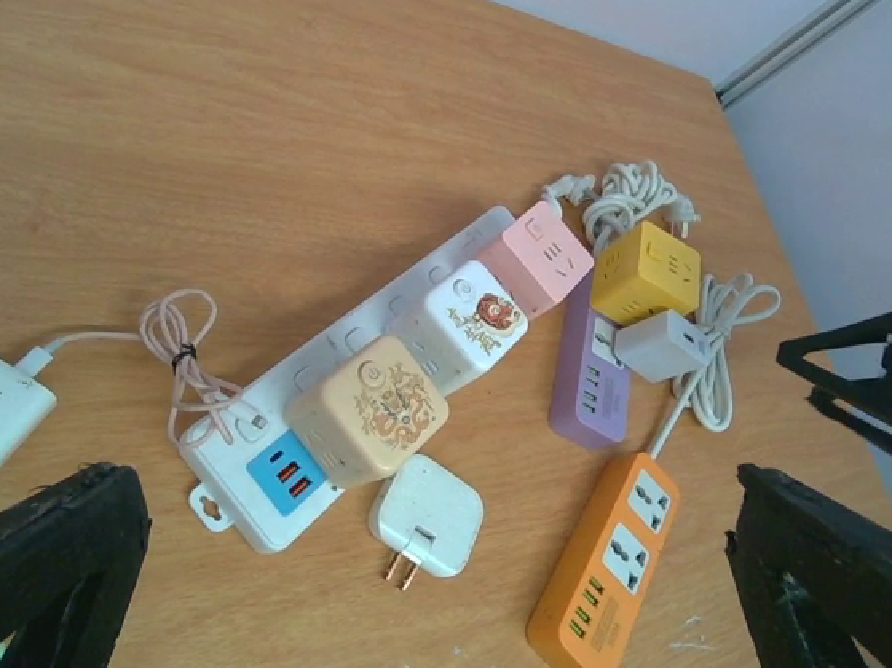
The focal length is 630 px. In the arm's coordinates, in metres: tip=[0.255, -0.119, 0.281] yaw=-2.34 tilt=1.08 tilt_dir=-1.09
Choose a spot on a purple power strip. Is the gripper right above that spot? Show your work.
Purple power strip: pixel (592, 380)
Spot straight below the gripper: (143, 596)
Gap right in the image ≈ 0.277 m
Gap up in the image ≈ 0.158 m
Image right, in the arm's axes = (cos(yaw), sin(yaw)) = (cos(-2.34), sin(-2.34)) = (-0.696, -0.718)
Image up, in the arm's axes = (-sin(yaw), cos(yaw)) = (0.718, -0.696)
Move = gap right · image right + gap up · image up = 0.277 · (-0.696, -0.718) + 0.158 · (0.718, -0.696) = (-0.079, -0.309) m
Target = tip + move = (0.255, -0.119) + (-0.079, -0.309) = (0.176, -0.428) m
Distance to move = √((-0.079)² + (-0.309)²) = 0.319 m
Lined up (within 0.02 m)? 0.319 ≥ 0.02, so no
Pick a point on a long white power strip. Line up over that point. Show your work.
Long white power strip: pixel (270, 507)
Spot straight below the gripper: (143, 596)
Gap right in the image ≈ 0.047 m
Gap up in the image ≈ 0.042 m
Image right, in the arm's axes = (cos(yaw), sin(yaw)) = (cos(-2.34), sin(-2.34)) = (-0.696, -0.718)
Image up, in the arm's axes = (-sin(yaw), cos(yaw)) = (0.718, -0.696)
Move = gap right · image right + gap up · image up = 0.047 · (-0.696, -0.718) + 0.042 · (0.718, -0.696) = (-0.003, -0.063) m
Target = tip + move = (0.255, -0.119) + (-0.003, -0.063) = (0.252, -0.182) m
Distance to move = √((-0.003)² + (-0.063)²) = 0.063 m
Lined up before moving (within 0.02 m)? 0.063 ≥ 0.02, so no
